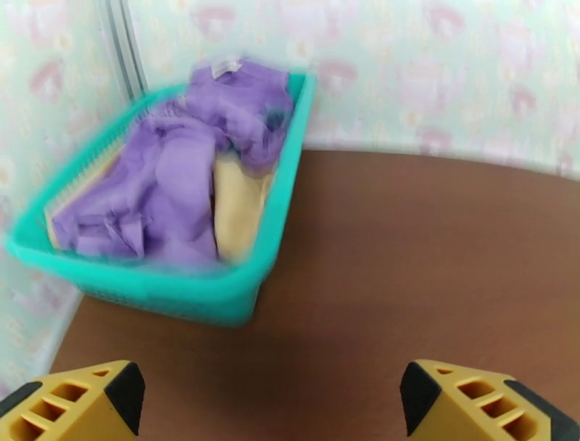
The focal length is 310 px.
Q1. What is the depth gap between the gripper fingertips and the small white label at pixel (225, 67), along the approach direction only in inches? Roughly is fine. Reply in plain English.
A1. Around 14 inches forward.

Q2. fingertips to the mustard-yellow garment at pixel (235, 210), forward component along the gripper's axis only in inches? Roughly is fine. Reply in plain English.
A2. The mustard-yellow garment at pixel (235, 210): 6 inches.

Q3. What lateral offset do the fingertips have to make up to be aligned with the basket at pixel (181, 294) in inches? Roughly is fine. Reply in plain English.
A3. About 2 inches left.

Q4. Tell me the sideways offset of the lilac-purple shirt at pixel (167, 182) relative to the end effector. (Unit: inches) Roughly is fine. Reply in plain English.
A4. It's 4 inches left.

Q5. Say whether the mustard-yellow garment at pixel (235, 210) is left of the gripper. Write 1 for yes and 0 for no.
A5. 1

